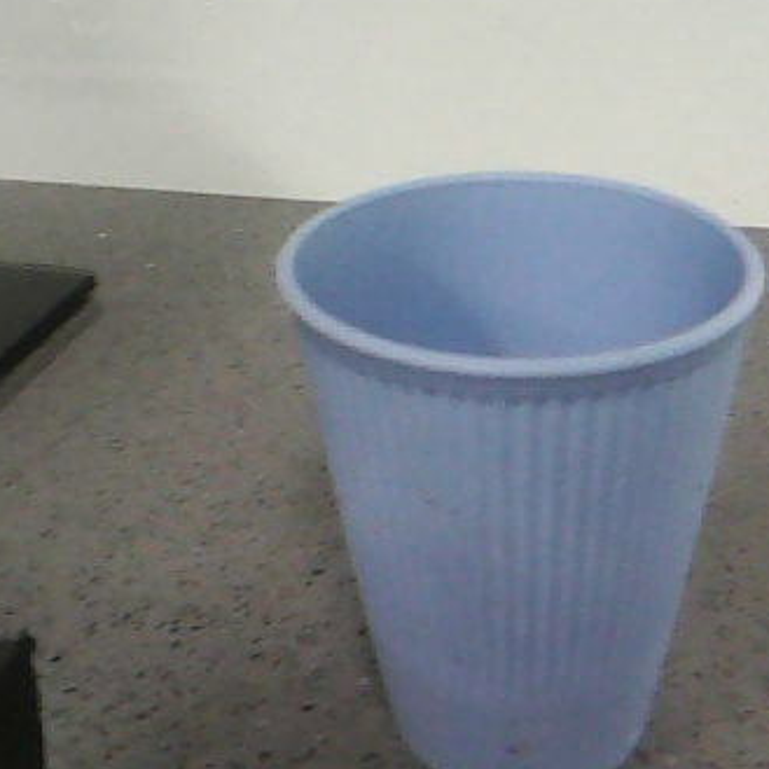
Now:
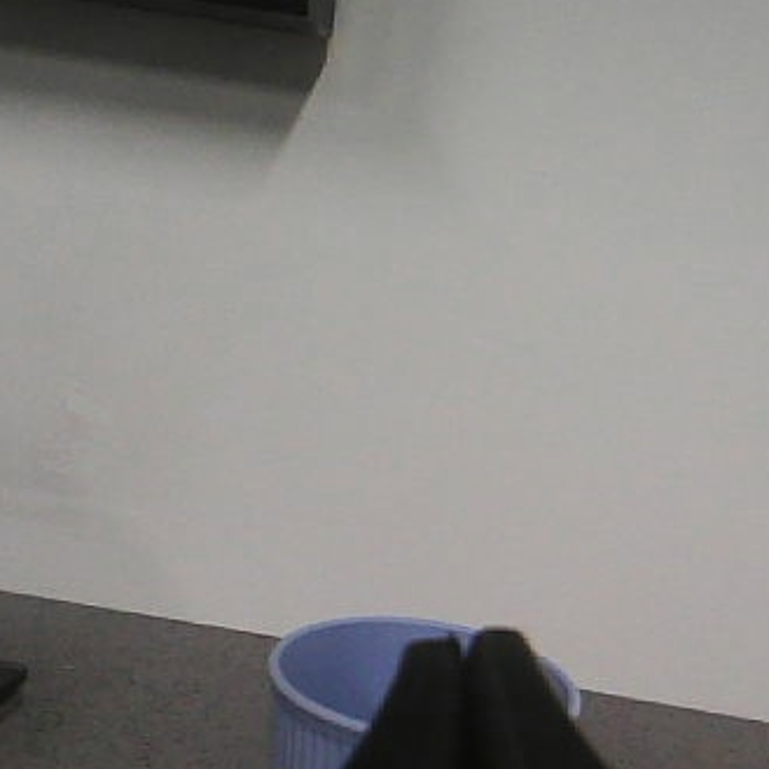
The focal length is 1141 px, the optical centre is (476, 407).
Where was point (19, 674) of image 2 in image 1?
[86, 280]
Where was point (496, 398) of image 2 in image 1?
out of view
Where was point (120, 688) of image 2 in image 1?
[205, 285]
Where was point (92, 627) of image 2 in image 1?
[171, 216]
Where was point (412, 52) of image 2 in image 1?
out of view
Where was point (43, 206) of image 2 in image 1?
out of view
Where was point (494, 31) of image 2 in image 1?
out of view
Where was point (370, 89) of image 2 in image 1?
out of view
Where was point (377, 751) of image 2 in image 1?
on the gripper
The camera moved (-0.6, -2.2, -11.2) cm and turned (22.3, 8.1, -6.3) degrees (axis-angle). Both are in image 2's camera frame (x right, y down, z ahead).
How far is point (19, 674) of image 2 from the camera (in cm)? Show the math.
Same point in image 1: (86, 280)
Lens distortion: small
Corrected for the turn = (86, 280) rotated by (-22.3, -8.1, 6.3) degrees = (-127, 682)
Parallax in x = -127 - 19 = -146 px
Pixels from centre = -127 - 476 = -603 px
Depth = (focal length * move right - pixels from centre * move ahead) / parallax = (1141 * (-0.6) - (-603) * (-11.2)) / (-146) = (-684.6 - 6753.6) / (-146) = -7438.2 / (-146) = 50.9 cm
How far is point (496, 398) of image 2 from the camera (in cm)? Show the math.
Same point in image 1: out of view, so can't triangulate
Depth ~ 58.7 cm
